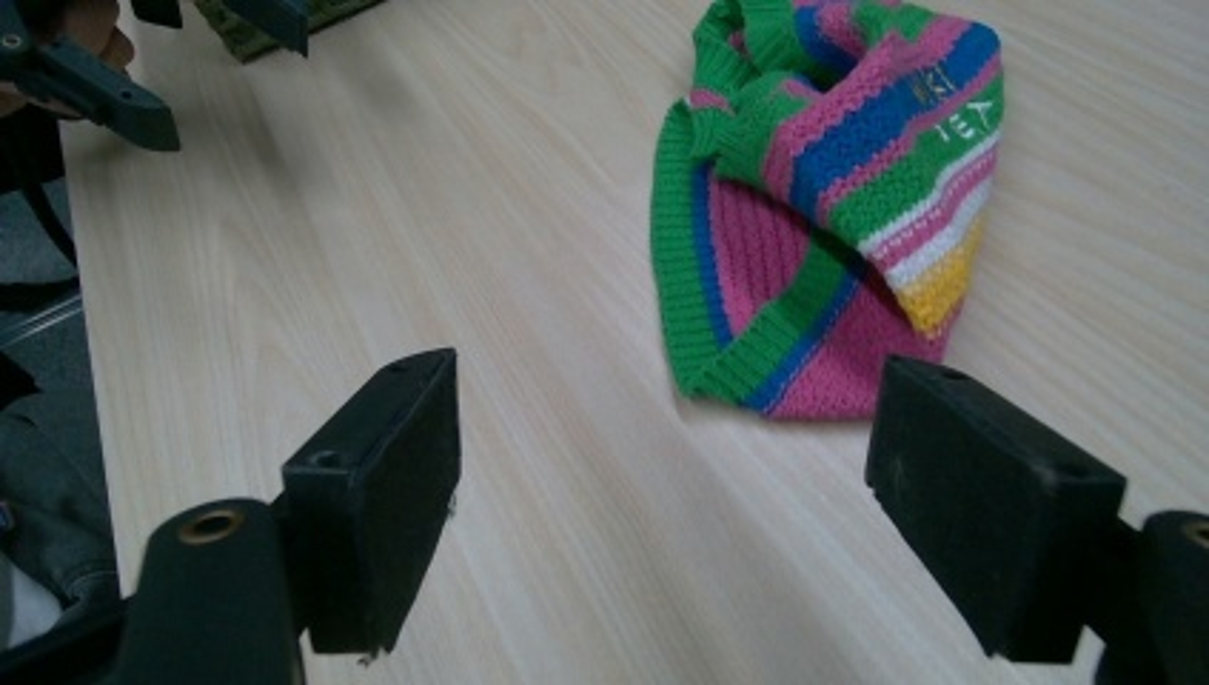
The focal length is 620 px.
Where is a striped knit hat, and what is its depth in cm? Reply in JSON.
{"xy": [828, 138], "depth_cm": 18.4}
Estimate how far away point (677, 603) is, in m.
0.179
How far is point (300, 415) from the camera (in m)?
0.232
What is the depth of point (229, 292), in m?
0.269
